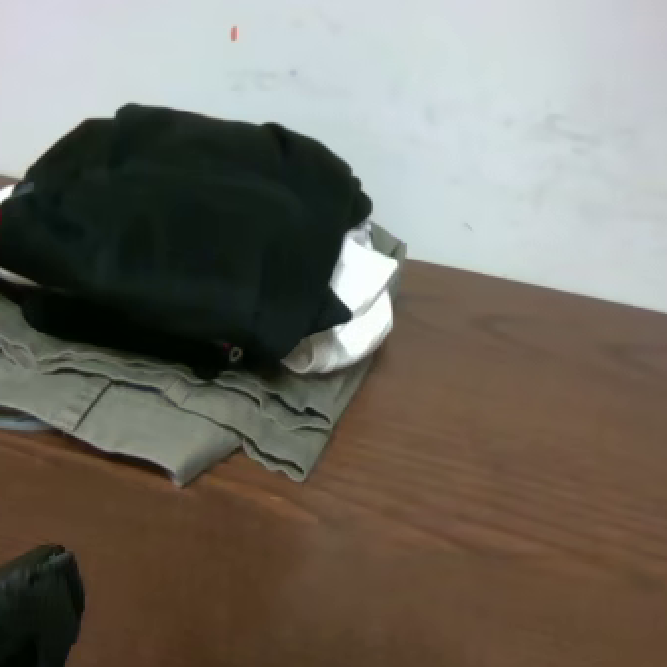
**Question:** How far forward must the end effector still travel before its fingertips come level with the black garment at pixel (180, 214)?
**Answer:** About 27.6 cm.

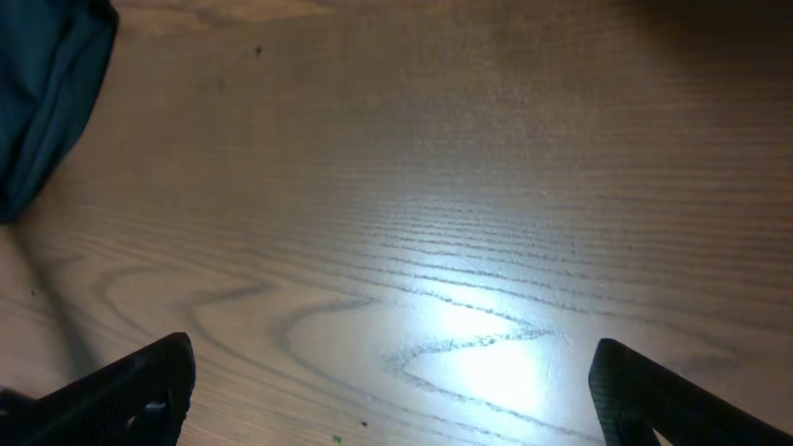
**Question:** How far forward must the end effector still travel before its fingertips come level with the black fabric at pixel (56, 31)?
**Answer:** About 26.7 cm.

